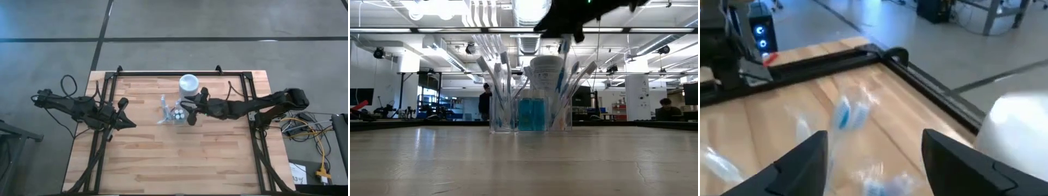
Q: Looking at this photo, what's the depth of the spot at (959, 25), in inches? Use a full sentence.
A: Measured from the camera, the spot at (959, 25) is 129.3 inches away.
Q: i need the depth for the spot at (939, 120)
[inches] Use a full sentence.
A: The distance between the camera and the spot at (939, 120) comes out to 19.3 inches.
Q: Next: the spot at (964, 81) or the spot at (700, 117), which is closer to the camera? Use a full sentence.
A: In this photo, of the spot at (964, 81) and the spot at (700, 117), the one closer to the camera is the spot at (700, 117).
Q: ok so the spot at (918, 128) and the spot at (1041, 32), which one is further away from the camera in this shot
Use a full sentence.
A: Seen from the camera, of the spot at (918, 128) and the spot at (1041, 32) the further one is the spot at (1041, 32).
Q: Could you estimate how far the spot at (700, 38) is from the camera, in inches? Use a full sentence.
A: The camera sees the spot at (700, 38) at a depth of 16.9 inches.
